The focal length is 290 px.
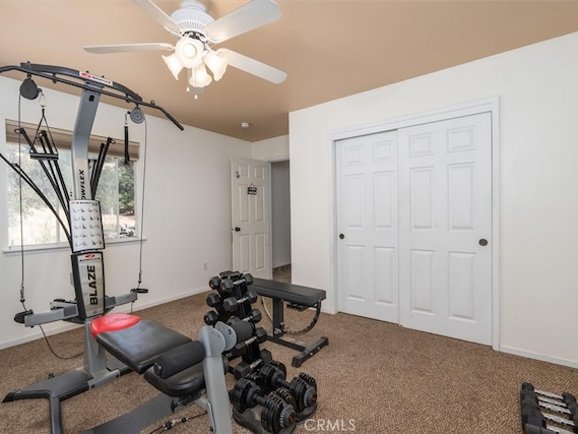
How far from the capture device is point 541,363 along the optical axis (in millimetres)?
2232

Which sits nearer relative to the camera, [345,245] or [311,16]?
[311,16]

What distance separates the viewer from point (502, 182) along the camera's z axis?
7.94 ft

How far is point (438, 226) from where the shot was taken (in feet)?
9.04

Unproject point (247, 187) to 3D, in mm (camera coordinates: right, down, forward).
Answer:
(-660, -465, 4578)

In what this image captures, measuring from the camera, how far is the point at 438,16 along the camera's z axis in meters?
1.92

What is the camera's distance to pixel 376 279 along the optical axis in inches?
125

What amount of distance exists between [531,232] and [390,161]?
4.38 ft

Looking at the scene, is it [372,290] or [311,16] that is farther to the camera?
[372,290]

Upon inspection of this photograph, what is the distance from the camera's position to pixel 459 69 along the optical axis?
259 centimetres

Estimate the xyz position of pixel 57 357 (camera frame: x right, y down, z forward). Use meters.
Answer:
(-1.96, 1.19, 2.44)

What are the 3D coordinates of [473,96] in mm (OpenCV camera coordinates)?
(1606, -1051, 2531)

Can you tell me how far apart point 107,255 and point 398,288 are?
3.25 metres

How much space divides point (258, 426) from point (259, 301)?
235 cm

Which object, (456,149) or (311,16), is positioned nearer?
(311,16)

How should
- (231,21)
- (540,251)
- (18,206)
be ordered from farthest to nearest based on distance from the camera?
(18,206)
(540,251)
(231,21)

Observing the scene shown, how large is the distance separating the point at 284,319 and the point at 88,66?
3.05m

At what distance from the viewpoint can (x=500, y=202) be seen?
2.42m

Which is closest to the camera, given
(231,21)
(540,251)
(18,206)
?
(231,21)

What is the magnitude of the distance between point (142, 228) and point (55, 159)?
173cm

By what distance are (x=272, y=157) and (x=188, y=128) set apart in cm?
143

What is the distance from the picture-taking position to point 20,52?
2.26 metres

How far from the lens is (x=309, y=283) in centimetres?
356
